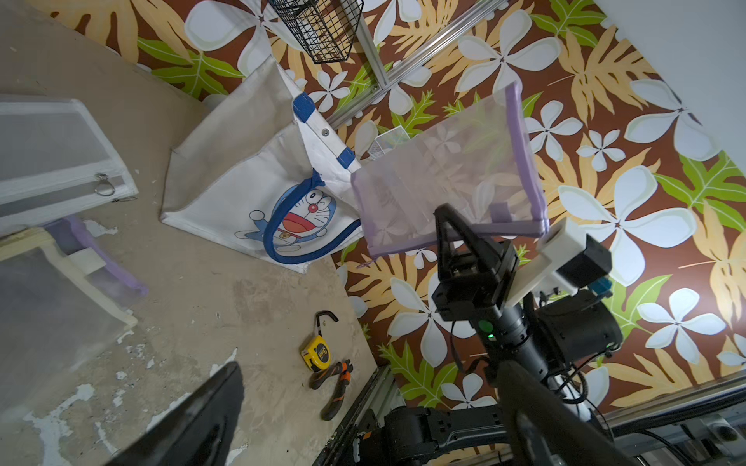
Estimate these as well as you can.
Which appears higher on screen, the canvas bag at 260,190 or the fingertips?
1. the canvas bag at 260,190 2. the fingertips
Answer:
1. the canvas bag at 260,190
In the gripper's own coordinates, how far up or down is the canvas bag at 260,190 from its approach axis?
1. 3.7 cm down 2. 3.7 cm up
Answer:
1. 3.7 cm down
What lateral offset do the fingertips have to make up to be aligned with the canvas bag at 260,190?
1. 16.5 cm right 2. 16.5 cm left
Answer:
2. 16.5 cm left
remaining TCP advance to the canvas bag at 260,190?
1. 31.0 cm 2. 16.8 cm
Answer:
1. 31.0 cm
